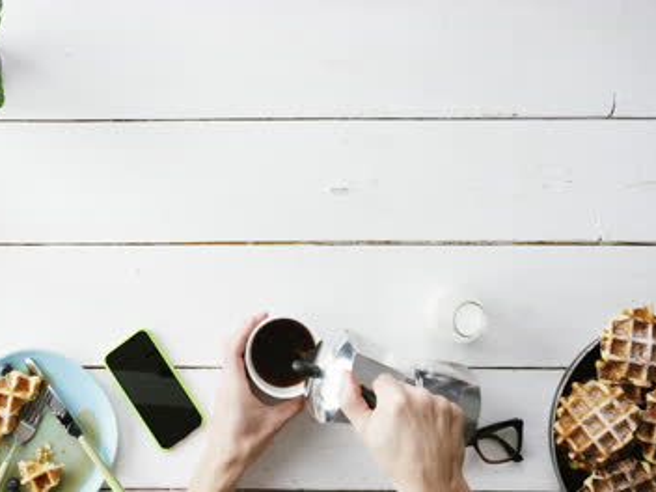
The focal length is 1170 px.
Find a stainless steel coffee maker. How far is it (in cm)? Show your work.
Position in the image: (377, 364)
Opposite edges: (295, 368), (479, 390)
Apparent size = sqrt((479 - 295)^2 + (390 - 368)^2) = 185 px
Actual size: about 19.6 cm
Distance from the camera = focal length * actual size / apparent size = 1170 * 19.6 / 185 = 124.0 cm
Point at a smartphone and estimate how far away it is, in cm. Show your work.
Position in the image: (153, 390)
Opposite edges: (125, 341), (185, 437)
Apparent size = sqrt((185 - 125)^2 + (437 - 341)^2) = 113 px
Actual size: about 12.8 cm
Distance from the camera = focal length * actual size / apparent size = 1170 * 12.8 / 113 = 132.5 cm
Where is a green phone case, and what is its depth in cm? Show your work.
Position in the image: (172, 373)
Opposite edges: (125, 340), (198, 427)
Apparent size = sqrt((198 - 125)^2 + (427 - 340)^2) = 114 px
Actual size: about 13.0 cm
Distance from the camera = focal length * actual size / apparent size = 1170 * 13.0 / 114 = 133.4 cm
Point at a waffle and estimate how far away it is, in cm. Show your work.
Position in the image: (595, 422)
Opposite edges: (565, 448), (623, 396)
Apparent size = sqrt((623 - 565)^2 + (448 - 396)^2) = 78 px
Actual size: about 8.1 cm
Distance from the camera = focal length * actual size / apparent size = 1170 * 8.1 / 78 = 121.5 cm
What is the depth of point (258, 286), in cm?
133.7
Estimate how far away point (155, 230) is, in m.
1.341
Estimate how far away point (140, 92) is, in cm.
134.0
